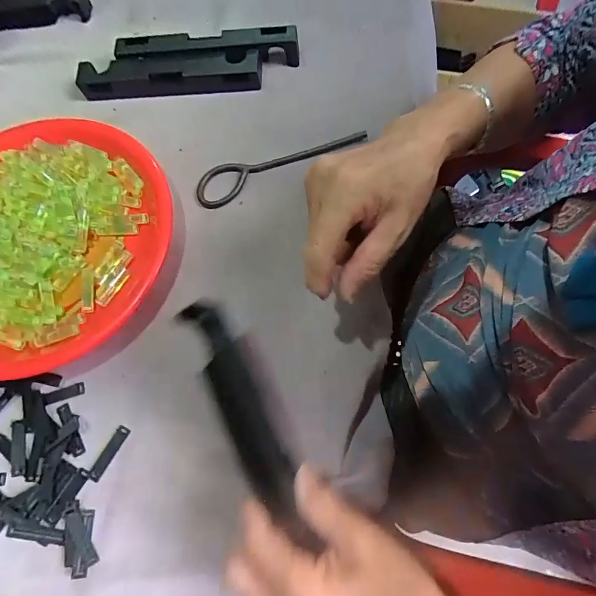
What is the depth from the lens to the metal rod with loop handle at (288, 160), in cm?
38.2
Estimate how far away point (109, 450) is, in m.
0.318
